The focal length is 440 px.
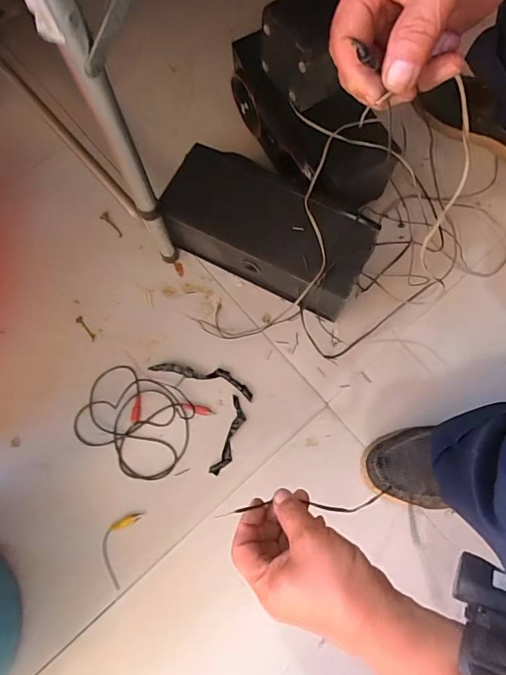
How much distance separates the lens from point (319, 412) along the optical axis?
628mm

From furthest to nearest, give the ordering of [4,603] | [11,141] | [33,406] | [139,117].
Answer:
[139,117] > [11,141] > [33,406] > [4,603]

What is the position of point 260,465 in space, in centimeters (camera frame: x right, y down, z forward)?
(1.1, 17.3, 61.7)

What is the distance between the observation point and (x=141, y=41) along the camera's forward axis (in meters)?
0.717

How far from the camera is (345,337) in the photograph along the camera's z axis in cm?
64.5

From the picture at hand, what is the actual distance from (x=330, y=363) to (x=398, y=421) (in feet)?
0.403

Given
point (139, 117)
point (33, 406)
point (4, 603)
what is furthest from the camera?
point (139, 117)

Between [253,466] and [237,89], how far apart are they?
583mm

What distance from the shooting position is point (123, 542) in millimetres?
602

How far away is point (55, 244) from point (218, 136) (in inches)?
16.18

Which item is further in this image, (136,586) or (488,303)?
(488,303)

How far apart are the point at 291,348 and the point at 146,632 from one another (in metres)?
0.402

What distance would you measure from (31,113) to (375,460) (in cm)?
73.8

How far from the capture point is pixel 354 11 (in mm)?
231

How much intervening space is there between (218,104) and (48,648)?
90.6 cm

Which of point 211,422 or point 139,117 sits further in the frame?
point 139,117

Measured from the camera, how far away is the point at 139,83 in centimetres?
76.3

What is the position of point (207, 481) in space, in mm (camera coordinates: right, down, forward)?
(-60, 193, 615)

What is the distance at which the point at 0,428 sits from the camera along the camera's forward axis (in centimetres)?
63.4

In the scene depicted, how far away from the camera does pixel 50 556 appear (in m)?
0.603

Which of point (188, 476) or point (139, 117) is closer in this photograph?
point (188, 476)

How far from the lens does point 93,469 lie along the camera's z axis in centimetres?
61.9

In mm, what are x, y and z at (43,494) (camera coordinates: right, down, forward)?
(-279, 208, 618)
